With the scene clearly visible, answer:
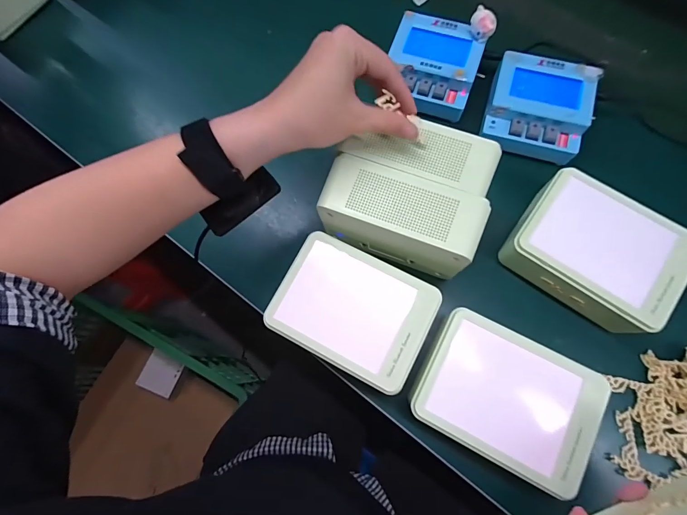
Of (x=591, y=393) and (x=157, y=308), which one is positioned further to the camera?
(x=157, y=308)

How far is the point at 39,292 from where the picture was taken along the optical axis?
22.2 cm

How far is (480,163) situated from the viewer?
0.296 meters

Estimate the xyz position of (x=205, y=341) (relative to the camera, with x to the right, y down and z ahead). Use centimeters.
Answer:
(-39.3, 23.8, 99.6)

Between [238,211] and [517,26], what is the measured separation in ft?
1.555

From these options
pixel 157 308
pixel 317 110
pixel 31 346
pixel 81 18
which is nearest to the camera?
pixel 31 346

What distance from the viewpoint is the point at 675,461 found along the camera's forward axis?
0.309 m

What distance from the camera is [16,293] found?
206 millimetres

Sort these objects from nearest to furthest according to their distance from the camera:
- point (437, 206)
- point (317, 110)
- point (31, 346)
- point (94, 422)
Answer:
point (31, 346) < point (317, 110) < point (437, 206) < point (94, 422)

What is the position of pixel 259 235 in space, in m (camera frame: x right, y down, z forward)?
(-0.097, -0.026, 0.404)

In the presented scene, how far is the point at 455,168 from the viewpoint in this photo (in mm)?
296

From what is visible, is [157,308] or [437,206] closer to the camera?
[437,206]

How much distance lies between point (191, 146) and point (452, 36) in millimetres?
333

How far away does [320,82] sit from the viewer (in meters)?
0.246

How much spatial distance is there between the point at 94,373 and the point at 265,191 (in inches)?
36.27

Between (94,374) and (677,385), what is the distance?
1147mm

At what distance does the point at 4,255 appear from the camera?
234 millimetres

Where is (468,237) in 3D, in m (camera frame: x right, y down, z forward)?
(0.101, -0.016, 0.283)

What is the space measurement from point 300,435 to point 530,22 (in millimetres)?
654

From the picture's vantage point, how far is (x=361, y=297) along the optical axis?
33.0 centimetres

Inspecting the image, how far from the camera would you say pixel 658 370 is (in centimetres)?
33.0

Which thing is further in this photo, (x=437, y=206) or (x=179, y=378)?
(x=179, y=378)

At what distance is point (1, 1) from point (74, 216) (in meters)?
0.488
